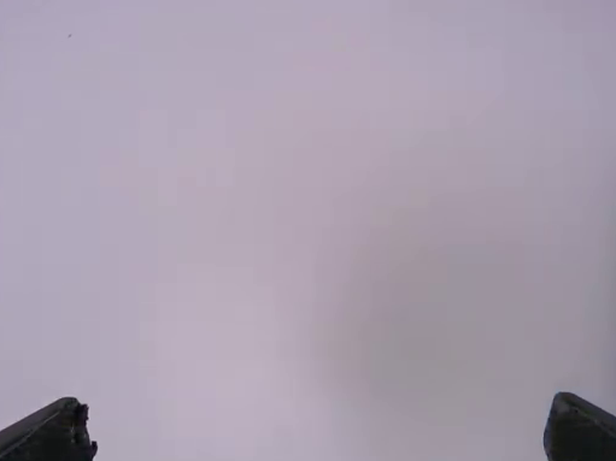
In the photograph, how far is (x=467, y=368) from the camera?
255mm

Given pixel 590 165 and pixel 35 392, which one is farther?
pixel 35 392

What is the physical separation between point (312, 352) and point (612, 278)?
16.9 cm

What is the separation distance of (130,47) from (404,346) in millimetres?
252

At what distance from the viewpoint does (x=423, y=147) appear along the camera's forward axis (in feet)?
0.900

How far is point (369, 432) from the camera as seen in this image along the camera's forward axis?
0.258m

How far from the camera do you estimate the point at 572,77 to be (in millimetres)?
267

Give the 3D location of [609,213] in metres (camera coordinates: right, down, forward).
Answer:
(0.165, -0.009, 0.255)

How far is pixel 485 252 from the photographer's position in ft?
0.860

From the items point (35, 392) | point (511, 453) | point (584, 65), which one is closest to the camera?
point (511, 453)

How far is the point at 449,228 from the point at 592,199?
7.9 cm

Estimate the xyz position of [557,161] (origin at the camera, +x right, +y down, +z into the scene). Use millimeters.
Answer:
(139, -38, 263)

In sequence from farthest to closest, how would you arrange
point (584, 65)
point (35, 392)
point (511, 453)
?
point (35, 392) → point (584, 65) → point (511, 453)

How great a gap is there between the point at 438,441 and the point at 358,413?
4.6 centimetres

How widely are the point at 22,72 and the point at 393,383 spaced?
1.014 ft

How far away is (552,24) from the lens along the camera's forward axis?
10.74 inches

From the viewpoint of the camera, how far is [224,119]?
293 mm

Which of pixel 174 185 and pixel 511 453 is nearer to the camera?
pixel 511 453

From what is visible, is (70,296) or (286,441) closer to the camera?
(286,441)

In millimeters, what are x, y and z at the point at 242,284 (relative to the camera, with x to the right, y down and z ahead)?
(-38, 32, 279)

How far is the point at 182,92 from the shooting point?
0.299 metres

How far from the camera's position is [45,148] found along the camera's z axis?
1.009 feet

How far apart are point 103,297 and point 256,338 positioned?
9.9 cm
